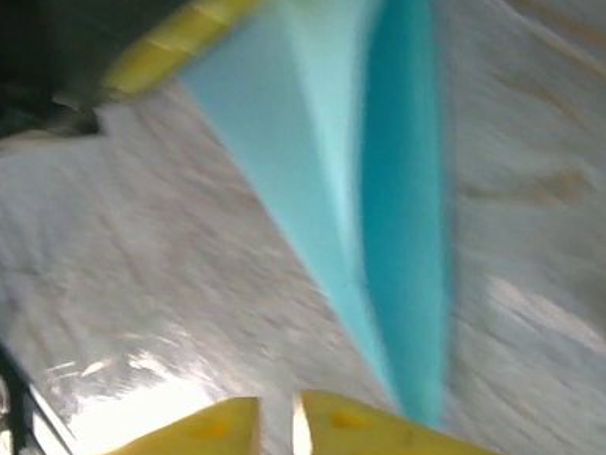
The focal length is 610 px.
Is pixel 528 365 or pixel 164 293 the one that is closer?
pixel 528 365

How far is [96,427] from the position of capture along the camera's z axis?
29.0 cm

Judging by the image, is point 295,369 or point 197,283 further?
point 197,283

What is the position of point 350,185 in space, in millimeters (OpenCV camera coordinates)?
(11, -10, 141)

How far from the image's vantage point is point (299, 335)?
6.51 inches

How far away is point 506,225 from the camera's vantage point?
115 mm

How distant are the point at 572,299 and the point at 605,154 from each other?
26mm

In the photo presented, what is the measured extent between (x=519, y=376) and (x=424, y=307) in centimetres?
2.3

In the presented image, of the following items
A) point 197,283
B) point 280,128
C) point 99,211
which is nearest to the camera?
point 280,128

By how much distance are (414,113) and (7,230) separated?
0.29m

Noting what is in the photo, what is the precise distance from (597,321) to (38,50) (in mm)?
110

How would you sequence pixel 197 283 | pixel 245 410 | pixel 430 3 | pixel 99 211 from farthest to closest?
pixel 99 211 → pixel 197 283 → pixel 430 3 → pixel 245 410

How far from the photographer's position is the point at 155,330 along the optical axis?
226mm

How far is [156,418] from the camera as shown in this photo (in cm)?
23.8

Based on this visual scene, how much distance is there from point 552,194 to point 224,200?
3.85 inches

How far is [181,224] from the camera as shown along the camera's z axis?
198 mm

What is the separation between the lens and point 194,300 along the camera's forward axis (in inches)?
7.93

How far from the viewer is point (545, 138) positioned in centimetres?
10.6

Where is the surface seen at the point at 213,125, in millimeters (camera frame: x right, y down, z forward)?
(-26, -30, 176)

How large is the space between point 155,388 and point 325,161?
0.439 feet

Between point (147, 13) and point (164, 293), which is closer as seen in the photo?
point (147, 13)

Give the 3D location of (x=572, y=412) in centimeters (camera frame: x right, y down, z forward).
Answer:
(4.8, 3.3, 11.3)

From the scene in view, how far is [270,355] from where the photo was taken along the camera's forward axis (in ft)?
0.58
